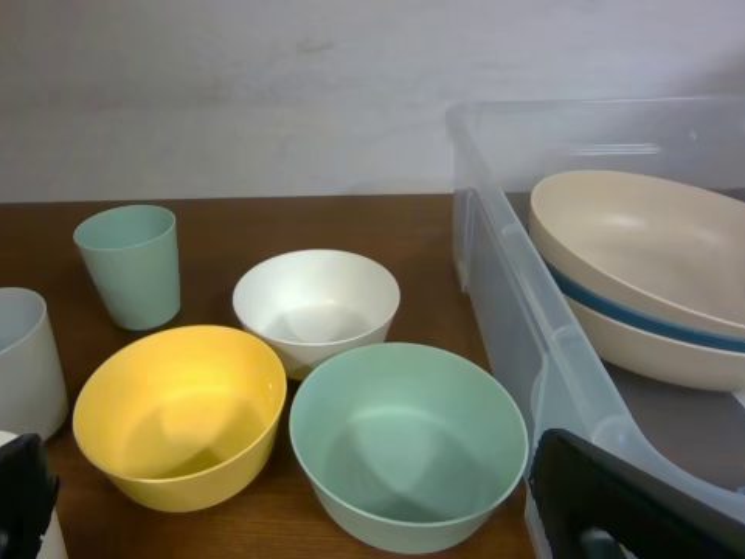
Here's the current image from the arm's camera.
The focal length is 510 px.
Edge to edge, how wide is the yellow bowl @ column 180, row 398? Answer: 10.6 centimeters wide.
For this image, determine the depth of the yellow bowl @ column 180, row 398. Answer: The camera is 31.2 centimeters from the yellow bowl @ column 180, row 398.
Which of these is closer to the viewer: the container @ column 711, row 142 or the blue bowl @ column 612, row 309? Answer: Closer: the blue bowl
